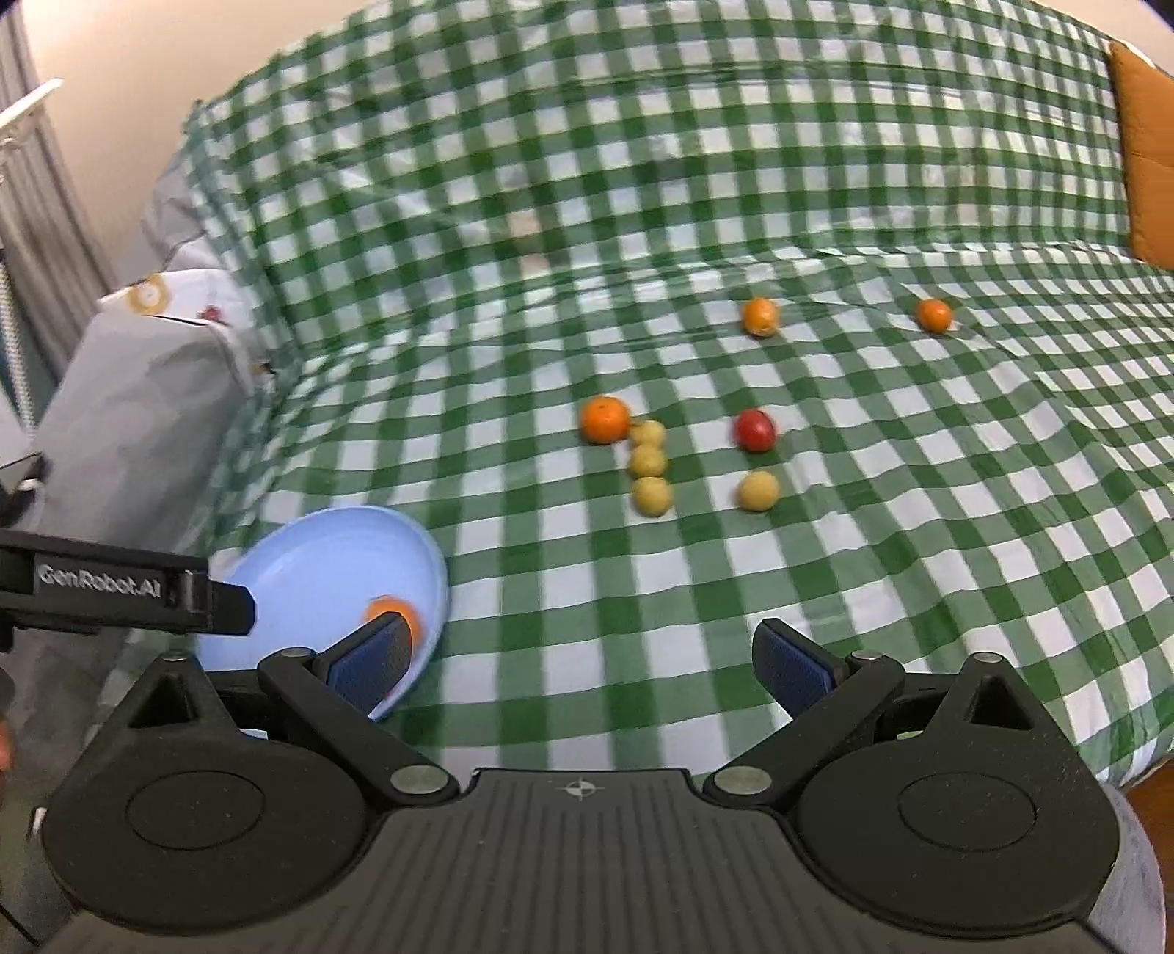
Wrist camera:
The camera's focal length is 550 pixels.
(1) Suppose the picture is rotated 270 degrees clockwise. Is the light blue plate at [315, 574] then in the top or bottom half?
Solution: bottom
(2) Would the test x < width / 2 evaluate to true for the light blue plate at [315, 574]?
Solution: yes
